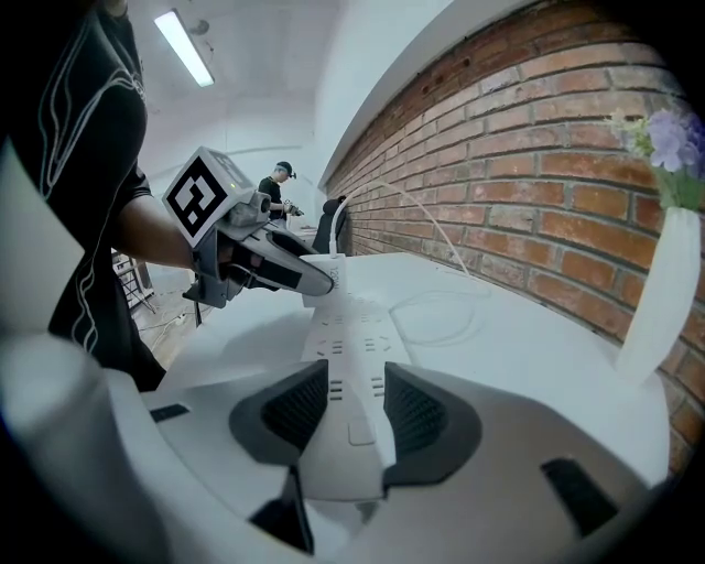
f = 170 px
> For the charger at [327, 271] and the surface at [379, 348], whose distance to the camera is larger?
The charger at [327, 271] is farther.
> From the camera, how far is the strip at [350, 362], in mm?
129 mm from the camera.
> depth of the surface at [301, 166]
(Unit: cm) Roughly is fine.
230 cm or so.
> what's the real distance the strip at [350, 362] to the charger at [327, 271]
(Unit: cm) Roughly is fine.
The distance is about 10 cm.
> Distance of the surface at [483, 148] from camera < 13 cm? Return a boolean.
false
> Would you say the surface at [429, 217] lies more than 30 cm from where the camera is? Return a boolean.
true
